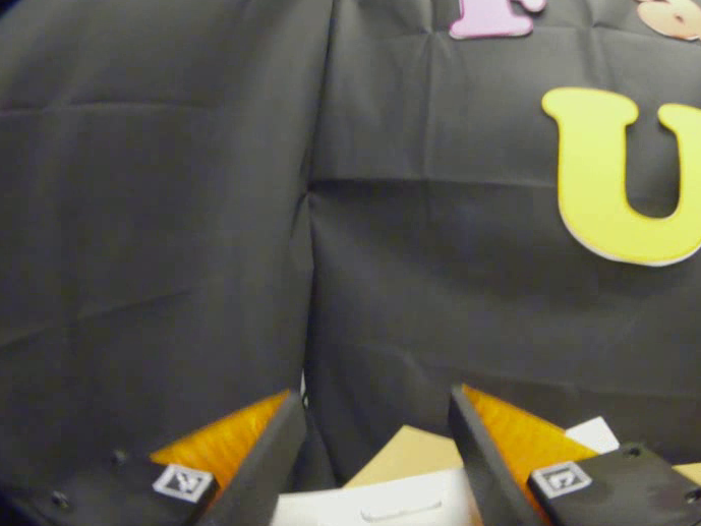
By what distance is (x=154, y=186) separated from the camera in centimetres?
48.5

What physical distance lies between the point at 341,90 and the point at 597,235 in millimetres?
665

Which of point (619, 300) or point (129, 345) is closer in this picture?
point (619, 300)

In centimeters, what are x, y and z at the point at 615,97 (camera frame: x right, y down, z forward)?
(46.2, -33.9, 35.7)

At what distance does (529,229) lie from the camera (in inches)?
19.93

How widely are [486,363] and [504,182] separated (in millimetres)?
397

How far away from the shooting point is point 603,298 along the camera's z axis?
43.6 centimetres

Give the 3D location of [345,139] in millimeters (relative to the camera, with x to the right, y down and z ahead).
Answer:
(-15, -318, 692)

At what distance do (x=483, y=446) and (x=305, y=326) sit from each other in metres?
0.702

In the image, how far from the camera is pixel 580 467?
58 mm

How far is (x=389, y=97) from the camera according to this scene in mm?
631

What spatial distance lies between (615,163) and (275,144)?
67.2 cm

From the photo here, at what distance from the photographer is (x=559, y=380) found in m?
0.493

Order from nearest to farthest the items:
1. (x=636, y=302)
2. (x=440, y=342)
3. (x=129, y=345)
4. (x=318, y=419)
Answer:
(x=636, y=302), (x=129, y=345), (x=440, y=342), (x=318, y=419)

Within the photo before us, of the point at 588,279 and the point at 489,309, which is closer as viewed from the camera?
the point at 588,279

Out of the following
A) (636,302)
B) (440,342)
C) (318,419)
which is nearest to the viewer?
(636,302)

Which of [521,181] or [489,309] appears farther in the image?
[489,309]

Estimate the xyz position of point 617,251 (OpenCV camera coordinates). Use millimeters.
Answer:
(447, -22, 413)

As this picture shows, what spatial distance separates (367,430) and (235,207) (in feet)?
2.349

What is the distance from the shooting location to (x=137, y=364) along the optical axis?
1.600 ft

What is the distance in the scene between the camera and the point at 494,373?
22.29 inches

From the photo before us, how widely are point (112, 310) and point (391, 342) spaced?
56.8 centimetres

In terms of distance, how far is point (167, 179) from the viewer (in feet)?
1.643
